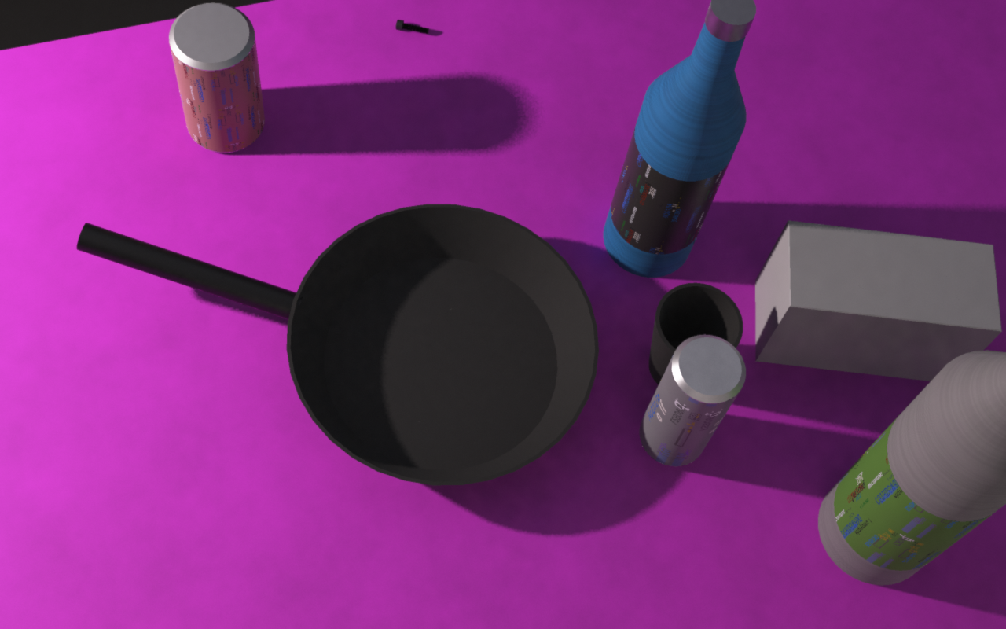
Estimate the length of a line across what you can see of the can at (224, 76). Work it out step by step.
Physical size: about 6.4 cm
Opposite edges: (177, 83), (258, 72)
Apparent size = sqrt((258 - 177)^2 + (83 - 72)^2) = 82 px
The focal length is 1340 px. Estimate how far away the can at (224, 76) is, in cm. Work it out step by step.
Depth = focal length * physical size / apparent size = 1340 * 6.4 / 82 = 104.6 cm
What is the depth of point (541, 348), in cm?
107.7
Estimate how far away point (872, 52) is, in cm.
125.1
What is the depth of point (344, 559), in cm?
98.8
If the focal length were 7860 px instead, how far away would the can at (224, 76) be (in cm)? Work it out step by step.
Depth = focal length * physical size / apparent size = 7860 * 6.4 / 82 = 613.5 cm
